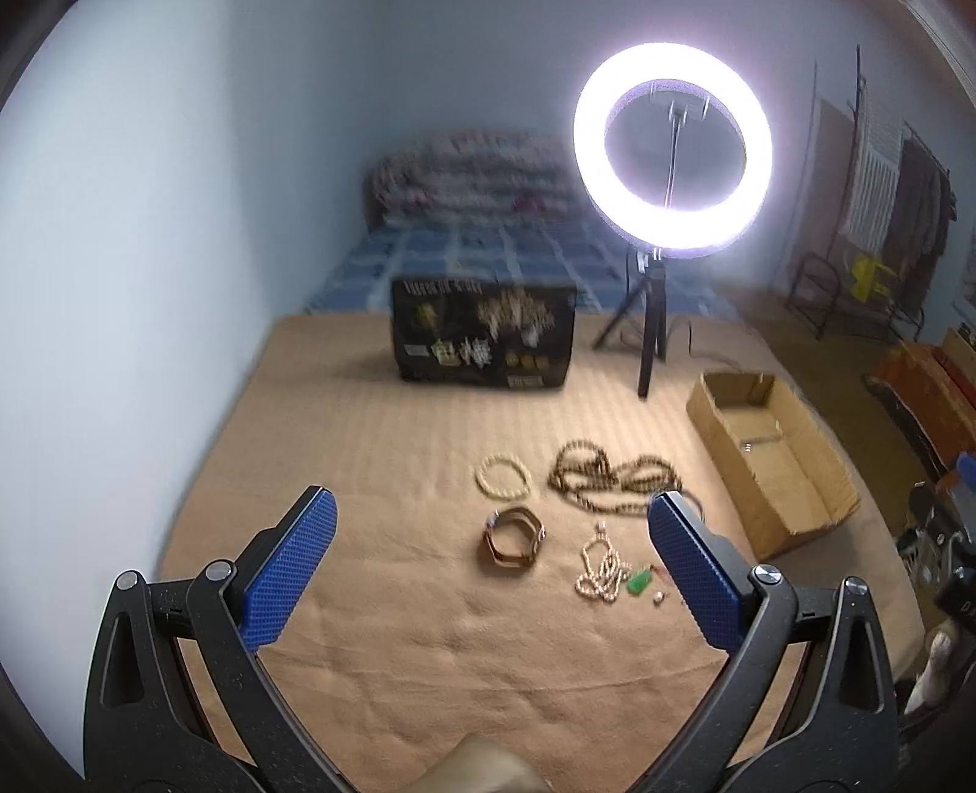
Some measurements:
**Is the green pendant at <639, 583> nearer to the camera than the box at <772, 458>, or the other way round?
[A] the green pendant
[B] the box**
A

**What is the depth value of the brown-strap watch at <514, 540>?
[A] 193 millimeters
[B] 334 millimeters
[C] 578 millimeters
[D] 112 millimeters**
B

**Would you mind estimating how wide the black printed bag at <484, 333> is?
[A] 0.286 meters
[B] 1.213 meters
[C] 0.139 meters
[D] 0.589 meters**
C

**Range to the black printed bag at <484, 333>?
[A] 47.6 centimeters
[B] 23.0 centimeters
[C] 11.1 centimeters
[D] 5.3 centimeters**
A

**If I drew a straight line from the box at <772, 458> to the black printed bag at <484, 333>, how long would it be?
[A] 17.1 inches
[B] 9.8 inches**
A

